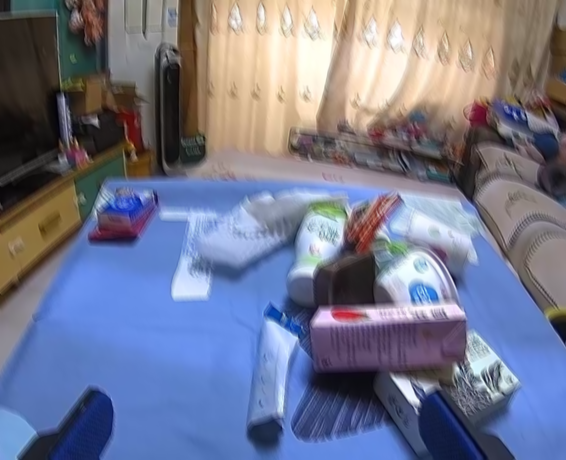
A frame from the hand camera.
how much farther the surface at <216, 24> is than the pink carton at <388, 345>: 2.414 metres
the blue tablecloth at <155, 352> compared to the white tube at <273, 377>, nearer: The white tube
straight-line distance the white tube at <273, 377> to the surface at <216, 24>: 3.057 metres
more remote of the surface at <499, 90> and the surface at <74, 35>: The surface at <499, 90>
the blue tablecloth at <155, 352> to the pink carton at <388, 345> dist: 0.198 metres
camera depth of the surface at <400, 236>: 0.535 metres
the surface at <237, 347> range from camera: 0.319 metres
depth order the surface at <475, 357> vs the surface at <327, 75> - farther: The surface at <327, 75>
